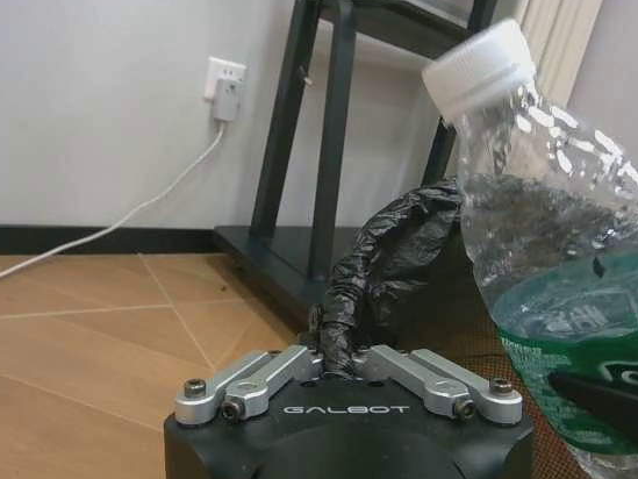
1. please estimate depth for the spot at pixel (416, 41)
Report lengths in meters. Format: JSON
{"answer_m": 1.007}
2. please estimate depth for the spot at pixel (228, 299)
Report lengths in meters. Format: JSON
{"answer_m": 0.898}
3. please estimate depth for the spot at pixel (86, 241)
Report lengths in meters. Format: JSON
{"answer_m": 0.890}
4. please estimate depth for the spot at pixel (592, 45)
Report lengths in meters. Format: JSON
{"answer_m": 1.395}
